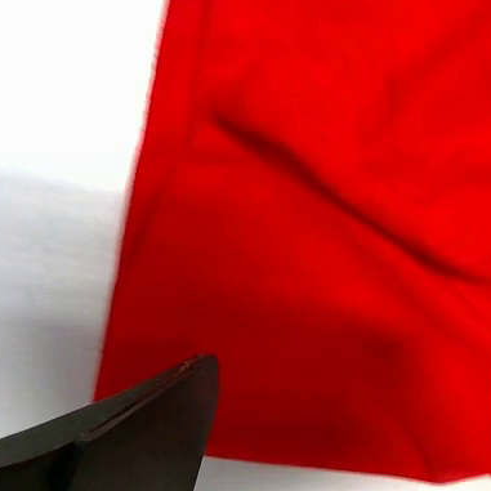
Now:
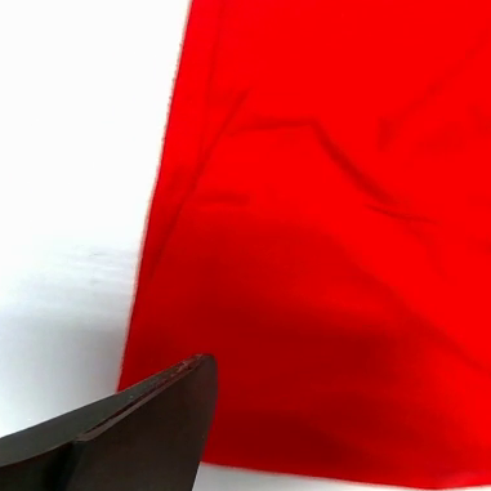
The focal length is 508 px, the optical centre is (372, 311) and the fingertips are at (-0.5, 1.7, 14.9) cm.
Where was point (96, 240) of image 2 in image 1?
[66, 224]
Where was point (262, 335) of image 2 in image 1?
[257, 325]
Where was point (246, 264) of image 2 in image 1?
[239, 252]
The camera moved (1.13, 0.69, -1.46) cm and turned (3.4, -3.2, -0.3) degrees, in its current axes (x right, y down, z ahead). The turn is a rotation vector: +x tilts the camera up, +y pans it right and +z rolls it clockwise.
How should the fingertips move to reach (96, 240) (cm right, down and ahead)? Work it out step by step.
Same point in image 1: (66, 224)
Lens distortion: small
Corrected for the turn = (66, 224) rotated by (-3.4, 3.2, 0.3) degrees = (106, 255)
Parallax in y = 255 - 240 = 15 px
Pixels from centre = 255 - 311 = -56 px
Depth = (focal length * move down - pixels from centre * move ahead) / parallax = (508 * 0.69 - (-56) * (-1.46)) / 15 = (350.52 - 81.76) / 15 = 268.76 / 15 = 17.9 cm
Right of the camera ~ -9.9 cm
Down from the camera ~ -2.5 cm
Offset = (right, down, depth) - fingertips = (-9.9, -2.5, 17.9) - (-0.5, 1.7, 14.9) = (-9.4, -4.2, 3.0) cm
Is that point where the fingertips would close? no
